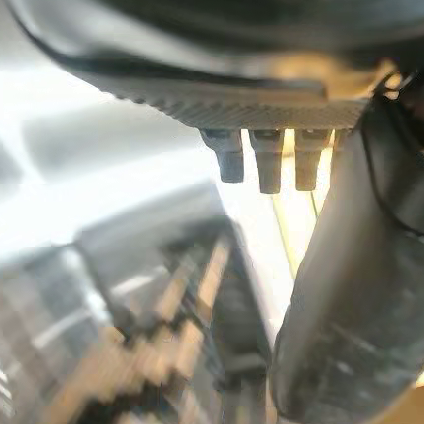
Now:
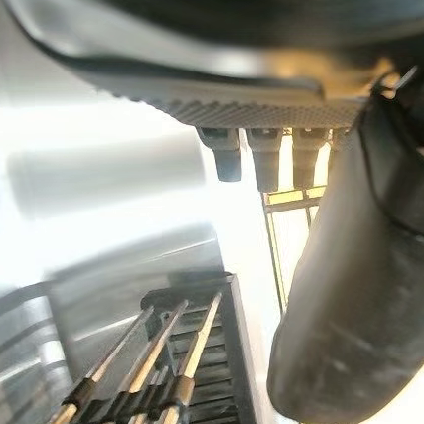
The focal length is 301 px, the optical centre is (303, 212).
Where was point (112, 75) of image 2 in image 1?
on the gripper
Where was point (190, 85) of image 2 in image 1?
on the gripper
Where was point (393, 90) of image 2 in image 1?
on the gripper
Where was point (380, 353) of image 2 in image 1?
on the gripper
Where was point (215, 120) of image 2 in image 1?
on the gripper
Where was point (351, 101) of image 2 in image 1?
on the gripper
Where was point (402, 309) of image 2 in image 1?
on the gripper
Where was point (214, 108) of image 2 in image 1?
on the gripper
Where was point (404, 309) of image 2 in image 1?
on the gripper
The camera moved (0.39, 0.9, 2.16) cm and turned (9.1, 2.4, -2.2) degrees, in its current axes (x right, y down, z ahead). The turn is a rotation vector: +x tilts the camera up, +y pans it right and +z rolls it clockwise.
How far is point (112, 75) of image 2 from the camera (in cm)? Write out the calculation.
Match in image 1: it moves with the camera, so can't triangulate
Estimated depth: about 5.7 cm
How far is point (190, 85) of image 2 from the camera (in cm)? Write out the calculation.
Match in image 1: it moves with the camera, so can't triangulate
Estimated depth: about 6.1 cm
